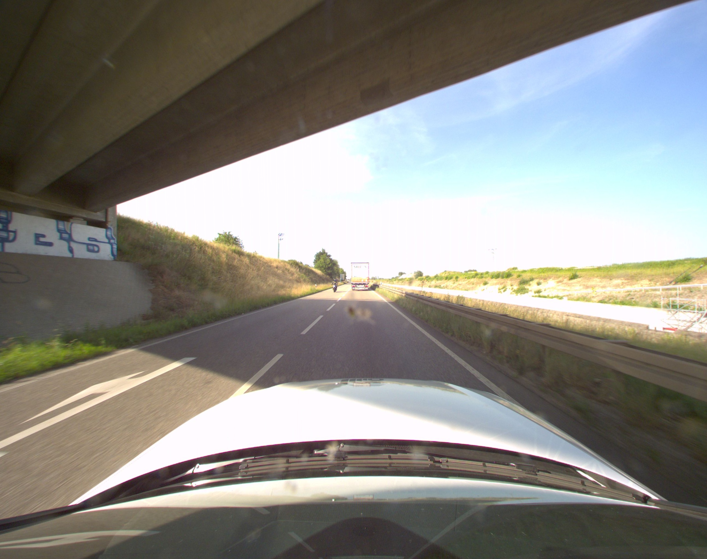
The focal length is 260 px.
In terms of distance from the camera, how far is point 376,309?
45.0 feet

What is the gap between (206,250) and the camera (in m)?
24.5

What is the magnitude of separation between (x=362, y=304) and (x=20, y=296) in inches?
552

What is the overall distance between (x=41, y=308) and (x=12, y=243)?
5.58m

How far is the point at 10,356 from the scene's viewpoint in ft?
16.0

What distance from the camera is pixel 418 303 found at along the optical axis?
12146mm

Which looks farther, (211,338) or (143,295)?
(143,295)

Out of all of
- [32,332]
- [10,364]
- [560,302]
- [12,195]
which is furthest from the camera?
[560,302]

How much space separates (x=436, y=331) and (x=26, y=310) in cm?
1196

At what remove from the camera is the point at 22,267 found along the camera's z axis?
29.4 ft

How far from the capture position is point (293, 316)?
11640 millimetres

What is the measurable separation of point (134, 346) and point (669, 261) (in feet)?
248

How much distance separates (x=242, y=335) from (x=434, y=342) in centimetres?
536

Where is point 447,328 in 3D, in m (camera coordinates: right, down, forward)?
(2.57, 1.44, 7.63)

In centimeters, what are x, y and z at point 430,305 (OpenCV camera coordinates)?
(296, 110, 1087)

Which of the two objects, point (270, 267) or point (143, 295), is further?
point (270, 267)

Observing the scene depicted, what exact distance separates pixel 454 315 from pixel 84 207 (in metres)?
18.5

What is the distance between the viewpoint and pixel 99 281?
35.7 feet

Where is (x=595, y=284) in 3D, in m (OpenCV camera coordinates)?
(50.60, 1.35, 56.50)

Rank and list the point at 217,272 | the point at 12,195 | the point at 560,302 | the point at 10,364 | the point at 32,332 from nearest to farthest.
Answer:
1. the point at 10,364
2. the point at 32,332
3. the point at 12,195
4. the point at 217,272
5. the point at 560,302

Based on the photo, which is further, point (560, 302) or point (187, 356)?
point (560, 302)

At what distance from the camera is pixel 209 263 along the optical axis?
70.0ft

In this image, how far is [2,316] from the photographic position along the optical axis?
7.08 meters
